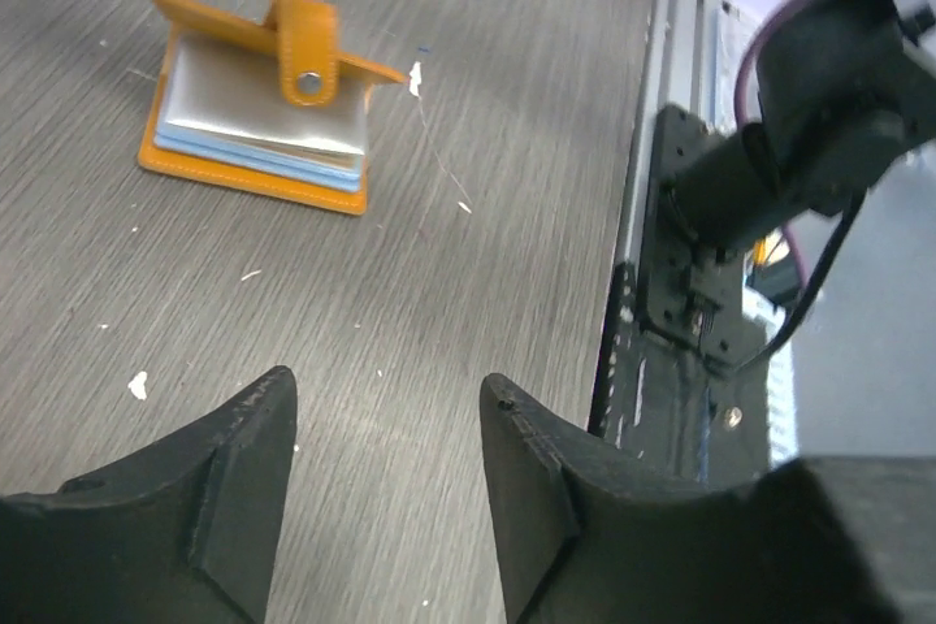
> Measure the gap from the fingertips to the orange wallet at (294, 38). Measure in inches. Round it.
5 inches
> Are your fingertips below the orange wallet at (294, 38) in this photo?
yes
